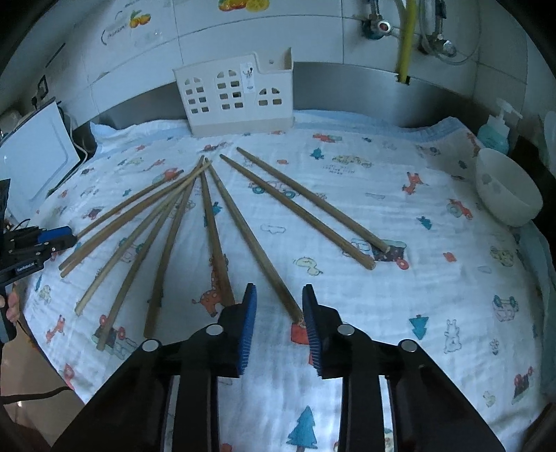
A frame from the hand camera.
- distance camera to the spot at pixel [216, 301]: 14.5 cm.
- camera depth of the spot at pixel [211, 170]: 24.9 cm.
- distance from the spot at pixel [305, 393] to the spot at pixel [216, 301]: 8.7 cm.
- the spot at pixel [117, 140] vs the spot at pixel [442, 152] closest: The spot at pixel [442, 152].
- range to the spot at pixel [305, 393]: 10.1 cm.
- the spot at pixel [411, 137] range from camera: 29.9 cm.
- the spot at pixel [318, 268] distance from lens: 15.7 cm.
